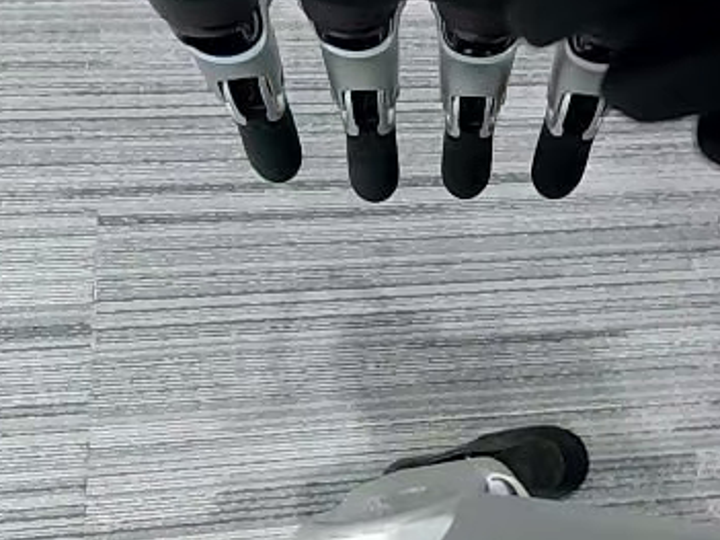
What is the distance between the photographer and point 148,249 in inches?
23.74

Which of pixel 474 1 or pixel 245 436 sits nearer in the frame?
pixel 474 1

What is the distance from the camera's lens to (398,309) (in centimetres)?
57.9

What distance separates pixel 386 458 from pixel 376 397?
0.176 feet

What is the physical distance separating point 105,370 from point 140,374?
3.0 cm

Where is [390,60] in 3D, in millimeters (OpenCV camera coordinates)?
(7, -46, 146)

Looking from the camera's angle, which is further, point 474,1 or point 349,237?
point 349,237

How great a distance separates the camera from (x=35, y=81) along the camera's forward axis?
649mm

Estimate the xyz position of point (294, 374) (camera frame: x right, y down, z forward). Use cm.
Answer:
(-5.7, 9.3, 56.5)

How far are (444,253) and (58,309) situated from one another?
346 millimetres

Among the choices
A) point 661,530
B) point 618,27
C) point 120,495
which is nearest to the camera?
point 618,27

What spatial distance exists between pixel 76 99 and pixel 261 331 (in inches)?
11.28

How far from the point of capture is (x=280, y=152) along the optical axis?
0.184 m

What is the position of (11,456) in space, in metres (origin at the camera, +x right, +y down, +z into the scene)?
(-0.293, 0.159, 0.558)

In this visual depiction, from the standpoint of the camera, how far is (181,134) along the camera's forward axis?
25.04 inches

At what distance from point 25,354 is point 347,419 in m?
0.284

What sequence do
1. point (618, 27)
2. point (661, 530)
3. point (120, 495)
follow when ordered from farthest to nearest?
1. point (120, 495)
2. point (661, 530)
3. point (618, 27)

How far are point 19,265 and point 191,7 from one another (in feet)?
1.908

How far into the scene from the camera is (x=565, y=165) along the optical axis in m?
0.187

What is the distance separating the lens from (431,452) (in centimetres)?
53.9

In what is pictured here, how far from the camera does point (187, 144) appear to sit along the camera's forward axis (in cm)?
63.3

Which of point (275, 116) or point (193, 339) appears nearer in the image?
point (275, 116)

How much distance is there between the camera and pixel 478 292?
0.580 m
